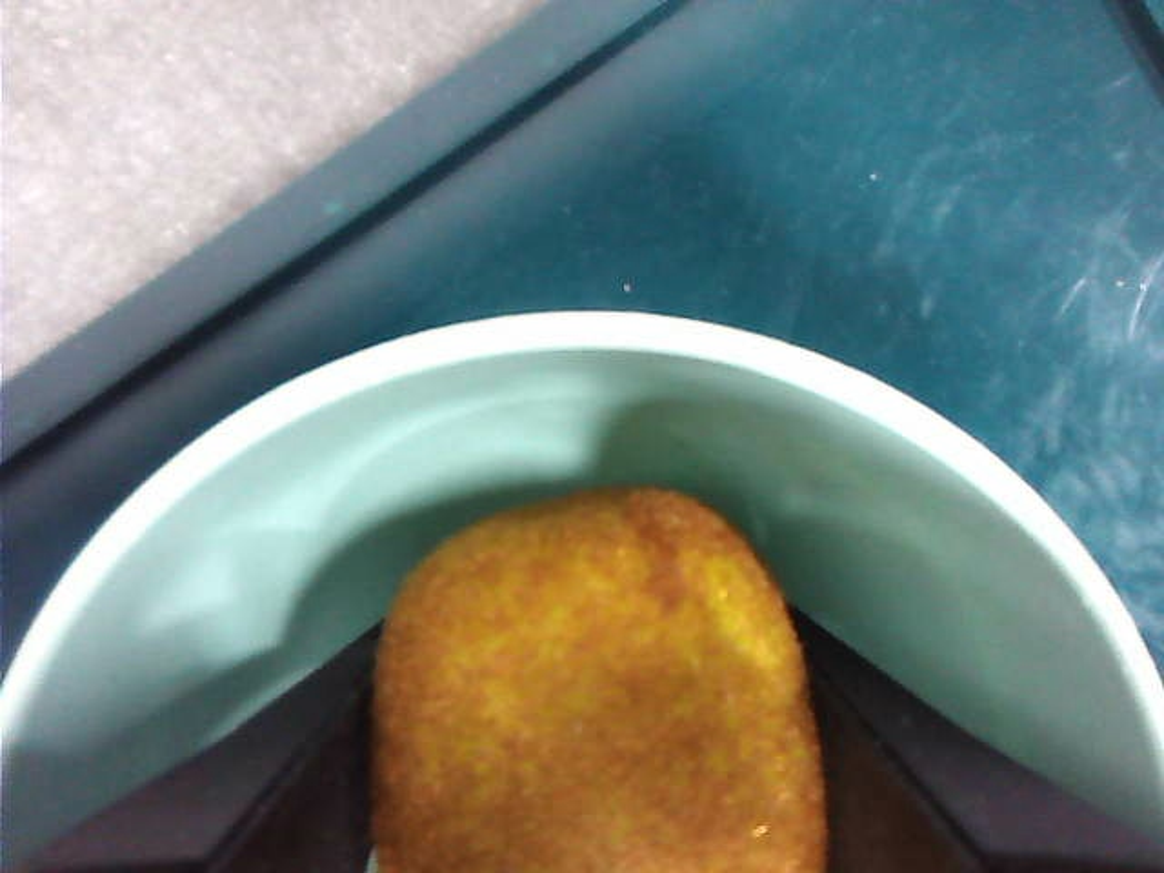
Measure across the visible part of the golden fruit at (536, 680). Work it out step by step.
Physical size ~ 5.2 cm
Opposite edges: (375, 680), (806, 680)
Apparent size = 806 - 375 = 431 px
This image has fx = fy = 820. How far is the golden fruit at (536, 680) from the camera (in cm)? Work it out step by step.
Distance from the camera = focal length * physical size / apparent size = 820 * 5.2 / 431 = 9.9 cm
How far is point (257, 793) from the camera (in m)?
0.077
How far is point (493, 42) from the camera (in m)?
0.132
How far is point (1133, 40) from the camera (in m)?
0.133
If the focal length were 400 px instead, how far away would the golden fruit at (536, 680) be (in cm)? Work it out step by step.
Distance from the camera = focal length * physical size / apparent size = 400 * 5.2 / 431 = 4.8 cm
